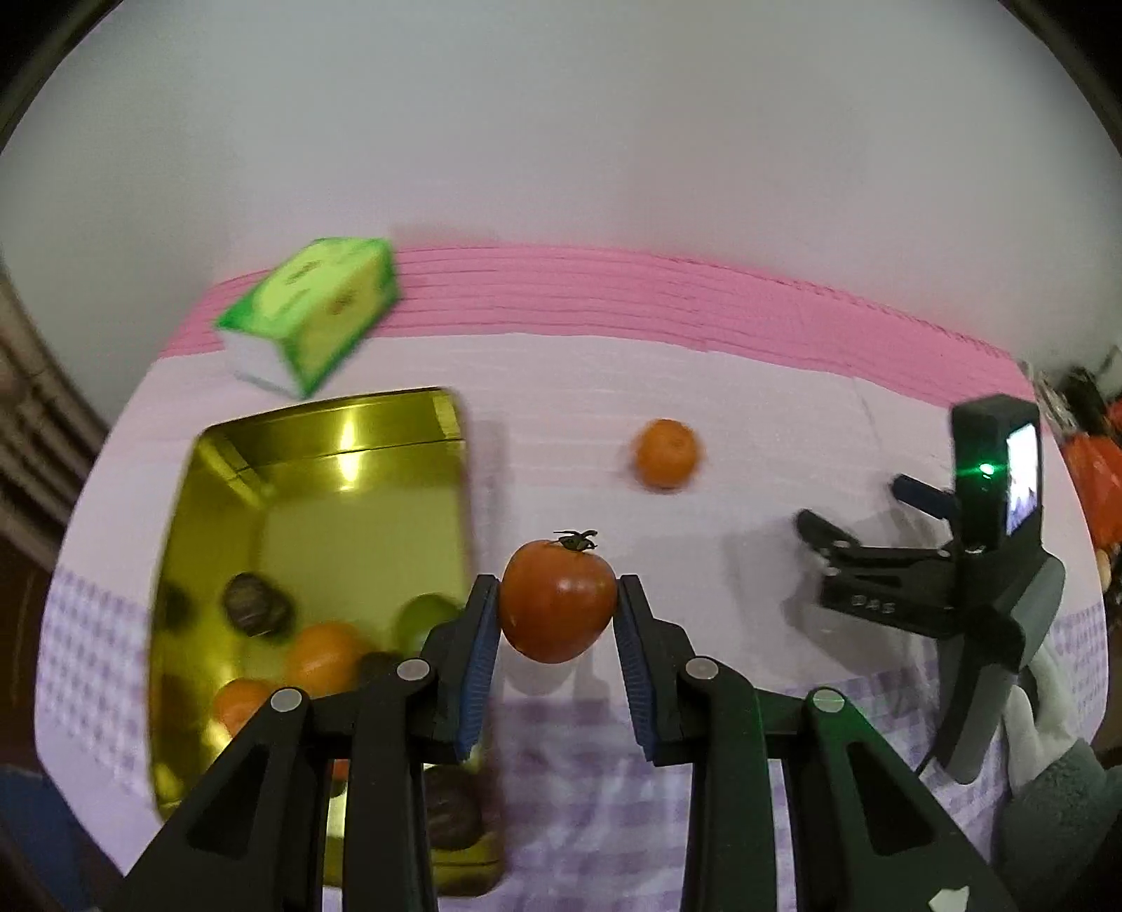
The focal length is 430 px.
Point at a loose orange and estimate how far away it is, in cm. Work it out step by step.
Pixel: (667, 453)
Endpoints: (655, 492), (675, 420)
Size in pixels = sqrt((675 - 655)^2 + (492 - 420)^2) = 75 px
Actual size: about 4.2 cm
Depth = focal length * actual size / size in pixels = 430 * 4.2 / 75 = 24.1 cm
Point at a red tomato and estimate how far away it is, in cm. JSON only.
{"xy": [558, 609], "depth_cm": 10.4}
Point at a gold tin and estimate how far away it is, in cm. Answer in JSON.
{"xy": [211, 534], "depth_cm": 20.3}
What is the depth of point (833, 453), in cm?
26.8
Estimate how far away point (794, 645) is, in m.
0.197
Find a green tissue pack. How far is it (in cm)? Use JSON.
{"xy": [309, 320], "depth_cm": 25.0}
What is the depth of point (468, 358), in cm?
30.0
